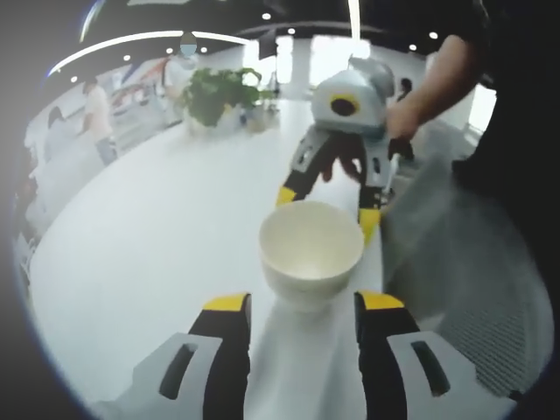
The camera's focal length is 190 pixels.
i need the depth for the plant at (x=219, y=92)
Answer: The estimated depth of the plant at (x=219, y=92) from the camera is 51.2 cm.
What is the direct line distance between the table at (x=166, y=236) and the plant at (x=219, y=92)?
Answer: The distance from the table at (x=166, y=236) to the plant at (x=219, y=92) is 53.5 cm.
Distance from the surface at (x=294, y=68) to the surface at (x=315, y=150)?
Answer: The estimated distance from the surface at (x=294, y=68) to the surface at (x=315, y=150) is 556.8 cm.
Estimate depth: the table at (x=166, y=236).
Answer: Along the camera's viewing axis, the table at (x=166, y=236) is 26.6 cm out.
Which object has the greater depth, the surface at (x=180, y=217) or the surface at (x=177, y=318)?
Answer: Measured from the camera, the farther of the surface at (x=180, y=217) and the surface at (x=177, y=318) is the surface at (x=180, y=217).
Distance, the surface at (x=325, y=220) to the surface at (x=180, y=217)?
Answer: A string stretched from the surface at (x=325, y=220) to the surface at (x=180, y=217) would measure 29.1 cm.
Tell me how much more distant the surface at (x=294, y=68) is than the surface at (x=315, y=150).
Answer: From the camera, the surface at (x=294, y=68) is more distant than the surface at (x=315, y=150) by 384.3 cm.
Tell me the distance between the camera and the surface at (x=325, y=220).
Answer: From where the picture was taken, the surface at (x=325, y=220) is about 15.1 cm away.
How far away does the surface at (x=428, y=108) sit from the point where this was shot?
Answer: In this image, the depth of the surface at (x=428, y=108) is roughly 19.5 cm.
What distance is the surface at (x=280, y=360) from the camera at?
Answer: The surface at (x=280, y=360) sits 14.9 cm from the camera.
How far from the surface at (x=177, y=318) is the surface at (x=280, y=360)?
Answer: The Euclidean distance from the surface at (x=280, y=360) to the surface at (x=177, y=318) measures 13.5 cm.
